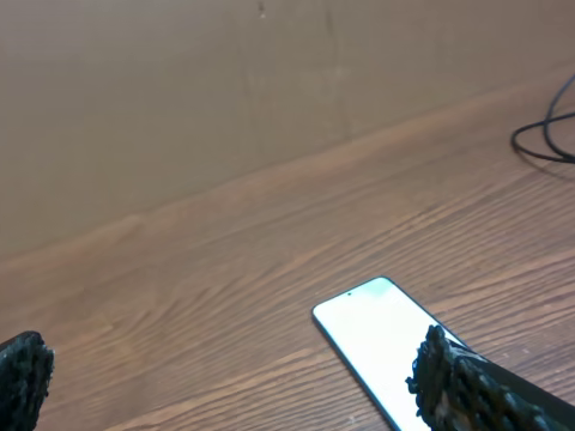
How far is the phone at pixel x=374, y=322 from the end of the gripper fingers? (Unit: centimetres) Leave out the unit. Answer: 23
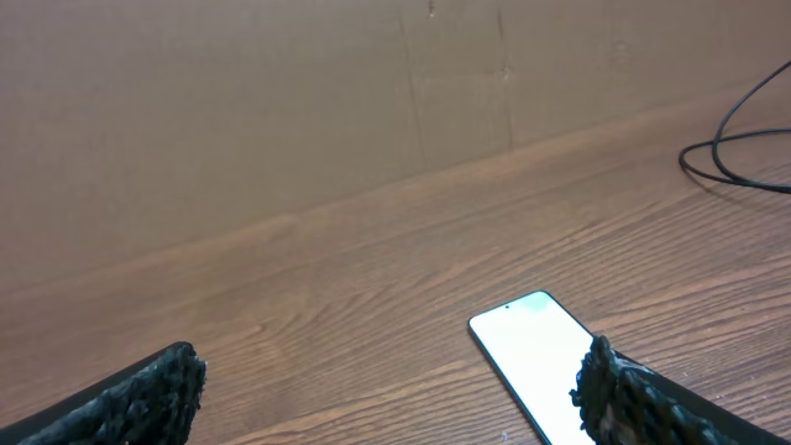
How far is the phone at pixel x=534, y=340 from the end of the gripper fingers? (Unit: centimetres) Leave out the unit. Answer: 23
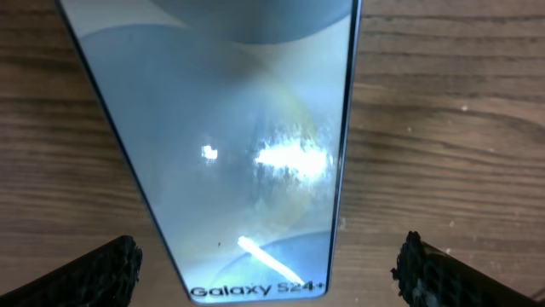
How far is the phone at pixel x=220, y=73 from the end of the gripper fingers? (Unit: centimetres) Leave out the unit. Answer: 6
